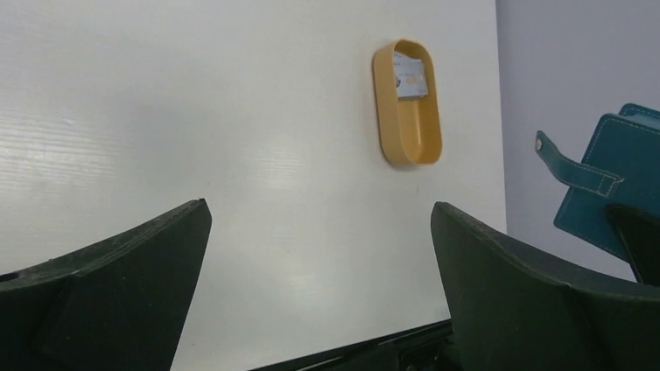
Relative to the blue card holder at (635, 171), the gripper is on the left.
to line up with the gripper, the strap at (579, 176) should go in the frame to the left.
